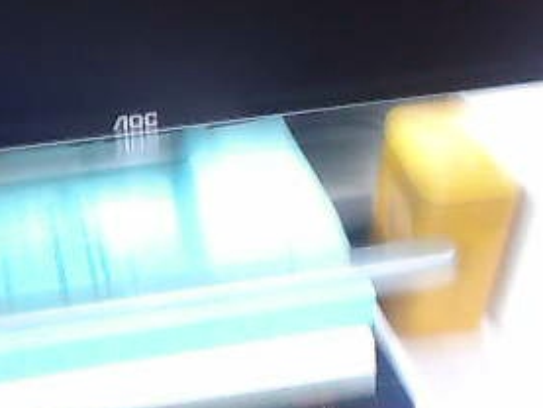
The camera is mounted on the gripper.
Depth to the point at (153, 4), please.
Approximately 43.1 centimeters
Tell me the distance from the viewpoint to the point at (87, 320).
Approximately 47.2 centimeters
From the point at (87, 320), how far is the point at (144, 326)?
Approximately 3.1 centimeters
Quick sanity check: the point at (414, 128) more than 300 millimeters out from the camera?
Yes
